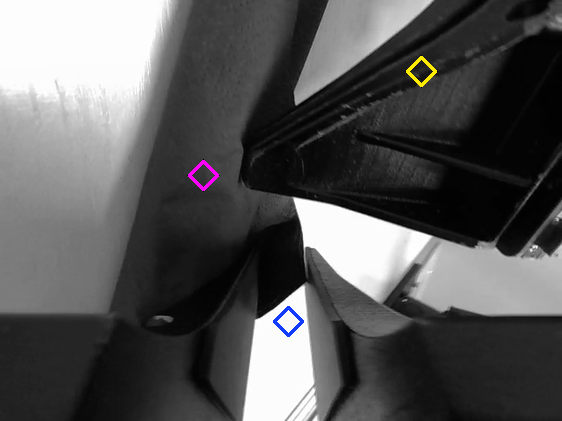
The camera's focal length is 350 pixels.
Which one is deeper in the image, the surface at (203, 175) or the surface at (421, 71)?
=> the surface at (203, 175)
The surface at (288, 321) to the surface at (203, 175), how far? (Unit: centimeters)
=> 14.3 cm
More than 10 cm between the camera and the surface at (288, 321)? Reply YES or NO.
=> YES
